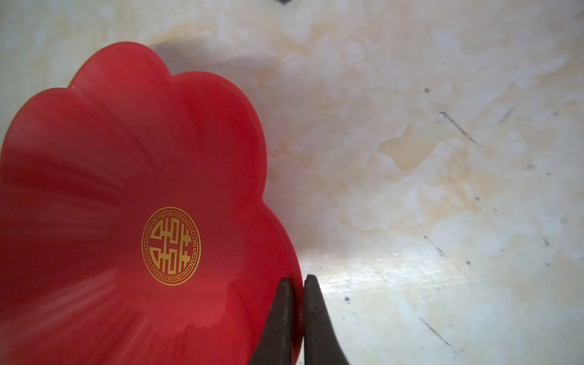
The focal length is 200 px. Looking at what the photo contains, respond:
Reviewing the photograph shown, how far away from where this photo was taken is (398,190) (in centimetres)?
15.2

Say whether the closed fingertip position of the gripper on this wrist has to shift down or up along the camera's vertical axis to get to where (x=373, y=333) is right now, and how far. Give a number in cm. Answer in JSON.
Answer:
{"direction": "down", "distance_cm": 6.1}

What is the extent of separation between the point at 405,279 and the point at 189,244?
0.164 metres

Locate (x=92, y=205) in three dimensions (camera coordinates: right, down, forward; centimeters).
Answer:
(-14.6, 2.1, 14.8)

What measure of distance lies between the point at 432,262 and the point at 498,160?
82 millimetres

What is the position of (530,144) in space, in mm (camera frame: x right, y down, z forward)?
(164, -20, 141)

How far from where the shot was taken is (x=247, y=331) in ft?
0.444

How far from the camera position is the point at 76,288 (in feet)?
0.460

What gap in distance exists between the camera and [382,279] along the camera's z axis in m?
0.153

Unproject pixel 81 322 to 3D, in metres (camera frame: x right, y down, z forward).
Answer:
(-0.143, 0.093, 0.137)

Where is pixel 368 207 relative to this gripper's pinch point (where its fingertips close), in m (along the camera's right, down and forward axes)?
(0.056, -0.027, 0.060)

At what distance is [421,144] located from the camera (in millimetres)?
150

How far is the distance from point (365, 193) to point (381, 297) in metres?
0.073

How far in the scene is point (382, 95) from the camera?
154mm

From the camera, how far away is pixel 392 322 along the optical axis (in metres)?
0.152

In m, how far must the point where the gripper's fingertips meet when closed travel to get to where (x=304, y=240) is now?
0.067

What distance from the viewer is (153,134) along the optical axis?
0.487 feet

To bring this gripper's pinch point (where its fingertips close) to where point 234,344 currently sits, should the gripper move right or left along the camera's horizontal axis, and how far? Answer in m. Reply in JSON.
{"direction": "left", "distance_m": 0.041}

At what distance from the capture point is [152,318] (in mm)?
150

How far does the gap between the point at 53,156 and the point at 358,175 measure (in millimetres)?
211

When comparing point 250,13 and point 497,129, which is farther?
point 250,13

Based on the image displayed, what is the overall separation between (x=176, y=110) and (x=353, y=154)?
13.0cm

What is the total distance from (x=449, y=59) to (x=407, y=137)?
0.060m
